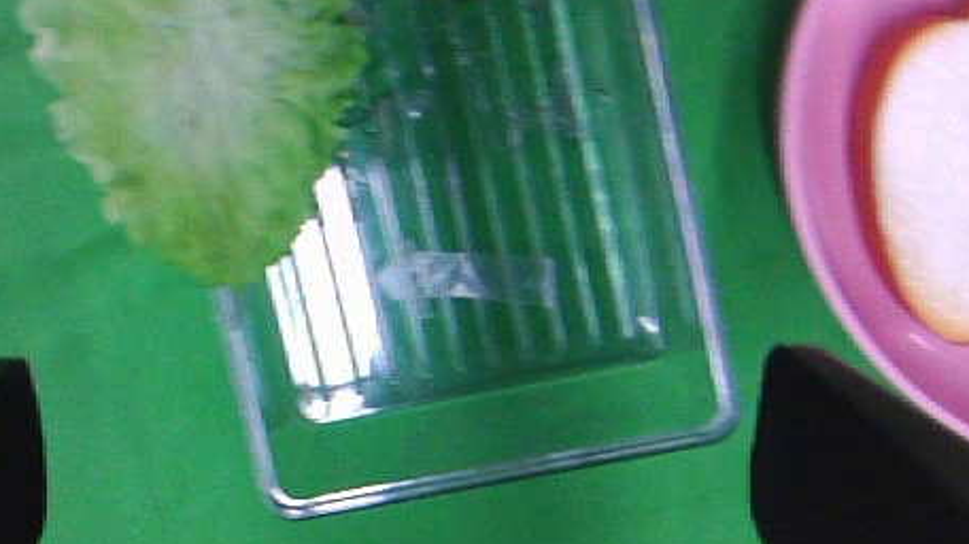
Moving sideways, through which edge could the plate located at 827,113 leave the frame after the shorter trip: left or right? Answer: Right
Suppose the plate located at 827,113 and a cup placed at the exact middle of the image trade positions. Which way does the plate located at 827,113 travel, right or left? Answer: Left
